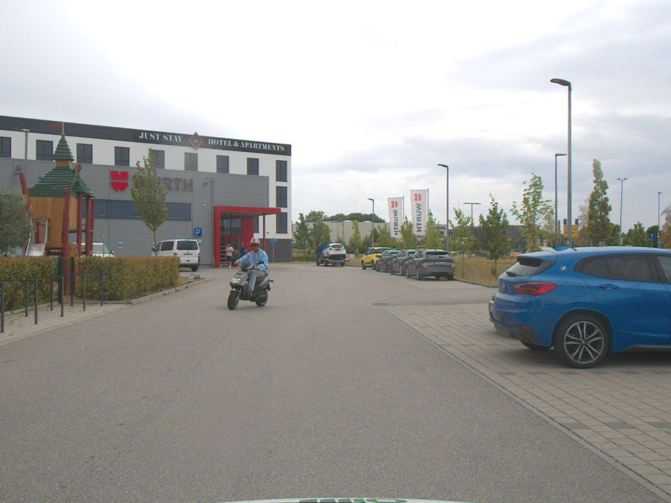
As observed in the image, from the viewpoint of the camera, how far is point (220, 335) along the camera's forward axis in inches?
449

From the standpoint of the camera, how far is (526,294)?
921cm

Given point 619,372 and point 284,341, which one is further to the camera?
point 284,341

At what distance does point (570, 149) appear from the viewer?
19.7 m

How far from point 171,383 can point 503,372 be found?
4.06m

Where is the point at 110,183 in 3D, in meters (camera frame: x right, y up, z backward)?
(-15.28, 4.38, -45.62)

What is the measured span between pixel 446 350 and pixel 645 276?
2.94 m

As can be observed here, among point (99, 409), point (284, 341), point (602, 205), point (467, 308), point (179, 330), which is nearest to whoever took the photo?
point (99, 409)

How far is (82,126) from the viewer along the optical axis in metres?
73.1

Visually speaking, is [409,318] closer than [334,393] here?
No

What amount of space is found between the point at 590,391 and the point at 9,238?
13.4m

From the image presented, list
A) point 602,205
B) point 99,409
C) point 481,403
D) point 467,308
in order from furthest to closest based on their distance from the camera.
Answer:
point 602,205 > point 467,308 > point 481,403 > point 99,409

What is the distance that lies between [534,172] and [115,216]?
27623mm

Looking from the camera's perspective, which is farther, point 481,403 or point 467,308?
point 467,308

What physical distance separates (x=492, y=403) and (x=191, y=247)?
37.9 metres

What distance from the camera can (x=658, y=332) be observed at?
899 centimetres

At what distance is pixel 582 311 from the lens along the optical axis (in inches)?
362

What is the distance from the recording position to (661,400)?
6991mm

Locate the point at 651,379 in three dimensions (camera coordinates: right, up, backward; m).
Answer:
(3.73, -1.44, -8.11)

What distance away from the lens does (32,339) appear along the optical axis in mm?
10439

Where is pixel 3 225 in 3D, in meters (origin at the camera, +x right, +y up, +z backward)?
(-7.73, 0.59, -15.58)

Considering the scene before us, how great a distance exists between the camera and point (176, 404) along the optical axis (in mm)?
6552

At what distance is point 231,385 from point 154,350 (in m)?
2.72
